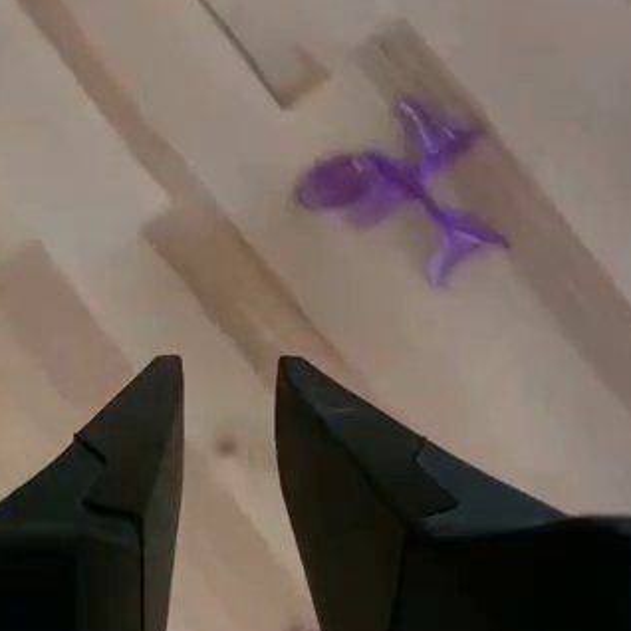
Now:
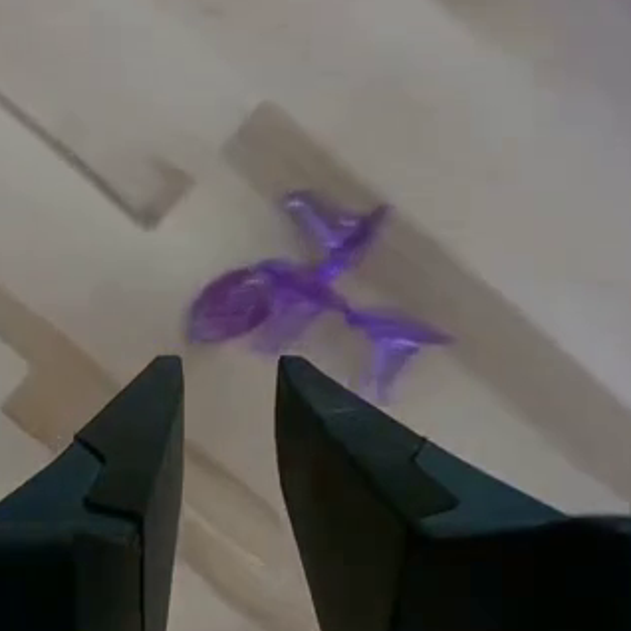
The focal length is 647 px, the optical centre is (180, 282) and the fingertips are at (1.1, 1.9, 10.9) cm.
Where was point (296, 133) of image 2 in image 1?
[420, 48]
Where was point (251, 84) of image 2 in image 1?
[392, 0]
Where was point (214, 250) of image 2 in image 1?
[332, 135]
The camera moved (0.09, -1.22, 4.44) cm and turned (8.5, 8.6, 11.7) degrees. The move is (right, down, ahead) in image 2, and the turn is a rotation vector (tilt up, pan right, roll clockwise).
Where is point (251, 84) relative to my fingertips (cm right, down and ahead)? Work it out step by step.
Same point in image 1: (392, 0)
Lens distortion: small, but the point shifts too little to triangulate reliably
Estimated depth ≈ 15.6 cm
Right of the camera = (x - centre x) * depth / focal length = (251 - 180) * 15.6 / 647 = 1.7 cm
Down from the camera = (y - centre y) * depth / focal length = (84 - 282) * 15.6 / 647 = -4.8 cm
From the fingertips = (right, down, depth) - fingertips = (1.7, -4.8, 15.6) - (1.1, 1.9, 10.9) = (0.6, -6.7, 4.7) cm
If I closed now, would that point be between the fingertips? no
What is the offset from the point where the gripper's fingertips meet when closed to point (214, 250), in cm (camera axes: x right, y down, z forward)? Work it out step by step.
Same point in image 1: (332, 135)
Lens distortion: small
With the camera's turn undone = (332, 135) rotated by (-8.5, -8.6, -11.7) degrees = (209, 218)
Shift in y = 218 - 250 = -32 px
Pixels from centre = 218 - 282 = -64 px
Depth = (focal length * move down - pixels from centre * move ahead) / shift = (647 * (-1.22) - (-64) * 4.44) / (-32) = (-789.34 - (-284.16)) / (-32) = -505.18 / (-32) = 15.8 cm
Right of the camera = (x - centre x) * depth / focal length = (214 - 180) * 15.8 / 647 = 0.8 cm
Down from the camera = (y - centre y) * depth / focal length = (250 - 282) * 15.8 / 647 = -0.8 cm
From the fingertips = (right, down, depth) - fingertips = (0.8, -0.8, 15.8) - (1.1, 1.9, 10.9) = (-0.3, -2.7, 4.9) cm
If I closed now, would that point be between the fingertips? no
